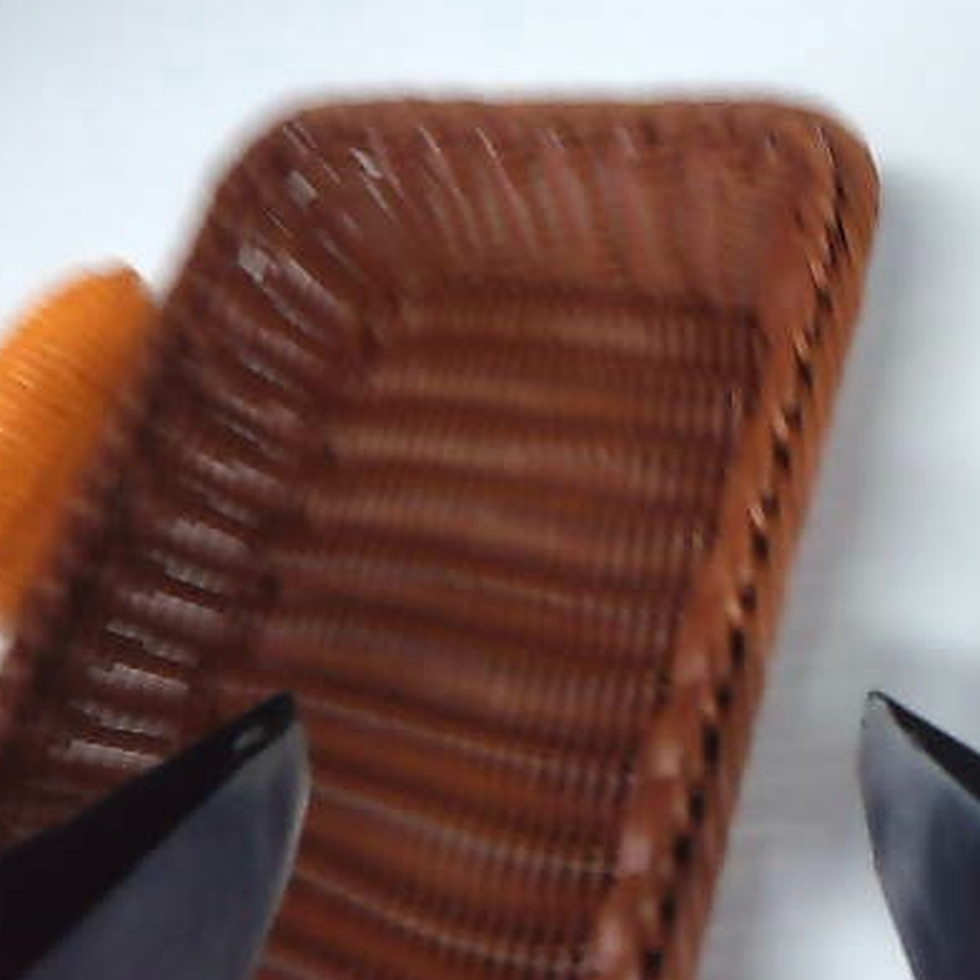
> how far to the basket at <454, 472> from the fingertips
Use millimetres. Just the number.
213
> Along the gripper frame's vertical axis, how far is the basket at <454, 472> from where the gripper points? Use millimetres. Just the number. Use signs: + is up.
-41
